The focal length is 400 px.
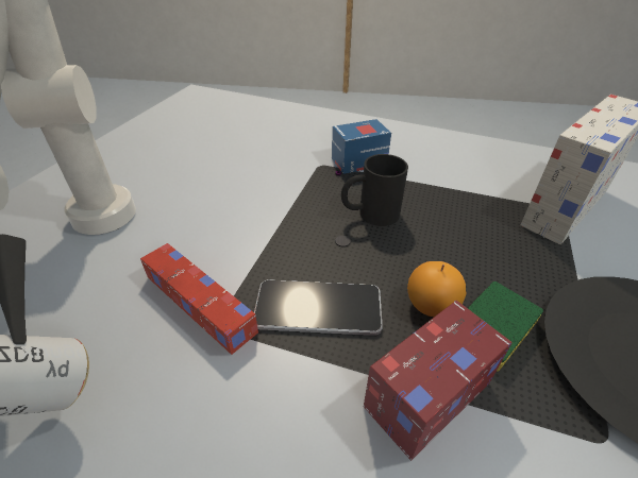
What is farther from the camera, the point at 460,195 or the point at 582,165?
the point at 460,195

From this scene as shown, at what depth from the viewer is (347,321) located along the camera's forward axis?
494 millimetres

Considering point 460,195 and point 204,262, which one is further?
point 460,195

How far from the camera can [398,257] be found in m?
0.590

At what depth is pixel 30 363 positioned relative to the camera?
0.340 m

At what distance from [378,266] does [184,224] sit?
312 mm

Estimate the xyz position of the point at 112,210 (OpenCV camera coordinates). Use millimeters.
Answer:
(-312, -43, 612)

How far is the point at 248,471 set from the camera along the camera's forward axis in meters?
0.378

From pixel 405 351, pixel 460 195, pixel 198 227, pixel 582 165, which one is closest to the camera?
pixel 405 351

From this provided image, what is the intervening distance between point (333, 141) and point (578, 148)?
0.402 m

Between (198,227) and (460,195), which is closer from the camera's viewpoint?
(198,227)

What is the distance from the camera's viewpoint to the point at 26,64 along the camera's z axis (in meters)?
0.481

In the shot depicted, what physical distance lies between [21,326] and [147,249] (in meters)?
0.257

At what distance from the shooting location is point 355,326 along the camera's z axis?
1.602 ft

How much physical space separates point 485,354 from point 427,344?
2.10 inches

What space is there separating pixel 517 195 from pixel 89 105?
0.688 metres

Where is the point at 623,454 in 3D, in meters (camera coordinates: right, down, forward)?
(0.296, 0.209, 0.388)

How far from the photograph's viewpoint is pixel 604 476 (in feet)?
1.226

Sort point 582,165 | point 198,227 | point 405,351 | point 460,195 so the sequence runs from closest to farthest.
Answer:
point 405,351 < point 582,165 < point 198,227 < point 460,195

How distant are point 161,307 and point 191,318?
1.87 inches

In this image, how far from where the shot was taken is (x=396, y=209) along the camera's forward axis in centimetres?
62.9

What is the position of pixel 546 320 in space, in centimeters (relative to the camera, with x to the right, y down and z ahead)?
(27.7, 9.9, 48.7)

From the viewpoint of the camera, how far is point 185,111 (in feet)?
3.140
